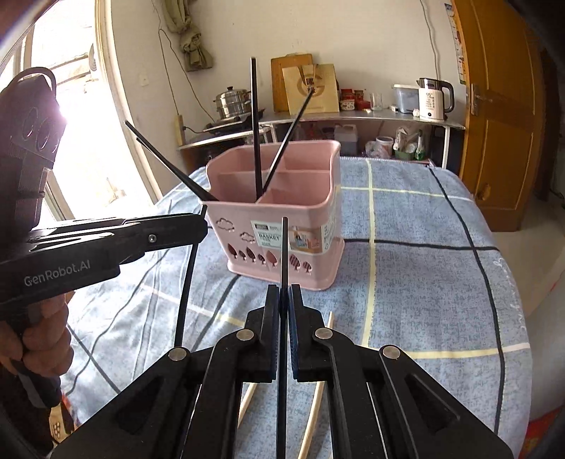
camera range to point (350, 276) (cm):
24.1
lens-to-point (102, 212) distance (cm):
279.5
how much farther point (206, 80) is than point (165, 113) (cm):
20.5
point (318, 73) range from camera (cm):
97.9
point (383, 214) camera range (cm):
31.5
